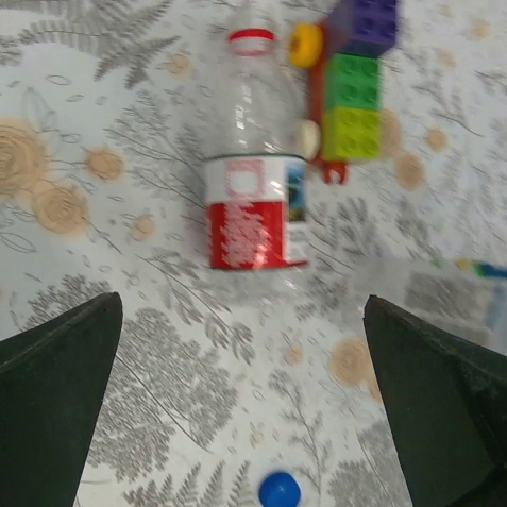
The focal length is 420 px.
<question>Does the toy block seen at (x=351, y=132) fall inside the right half of the frame?
1: yes
2: no</question>
<answer>1</answer>
<question>Would turning the camera right swing it toward or away from the toy block seen at (x=351, y=132)?
1: away from
2: toward</question>
<answer>2</answer>
<question>If pixels are streamed from the bottom row upward, does the blue cap seen at (x=280, y=490) arrive before the toy block seen at (x=351, y=132)?
1: yes
2: no</question>
<answer>1</answer>
